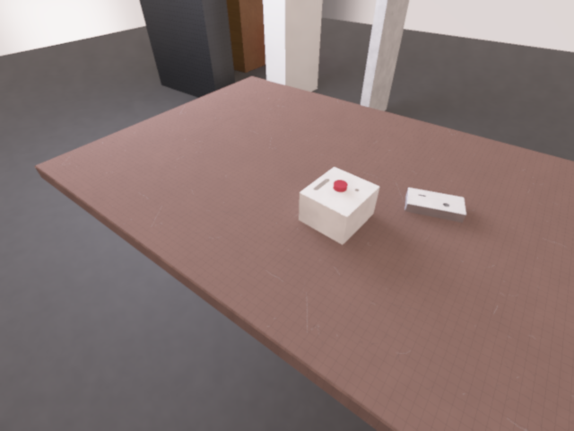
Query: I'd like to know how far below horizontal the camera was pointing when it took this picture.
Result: 42 deg
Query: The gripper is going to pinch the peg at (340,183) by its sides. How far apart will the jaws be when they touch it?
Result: 0.8 inches
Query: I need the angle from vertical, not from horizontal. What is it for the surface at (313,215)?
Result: 0 deg
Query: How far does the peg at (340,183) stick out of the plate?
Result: 0.3 inches
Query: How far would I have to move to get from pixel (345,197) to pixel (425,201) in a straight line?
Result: 5.7 inches
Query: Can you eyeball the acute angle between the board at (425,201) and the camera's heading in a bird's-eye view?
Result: 71 deg
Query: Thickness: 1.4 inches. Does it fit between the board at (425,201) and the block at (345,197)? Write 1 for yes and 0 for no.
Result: 1
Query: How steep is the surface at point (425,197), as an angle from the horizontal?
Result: 1 deg
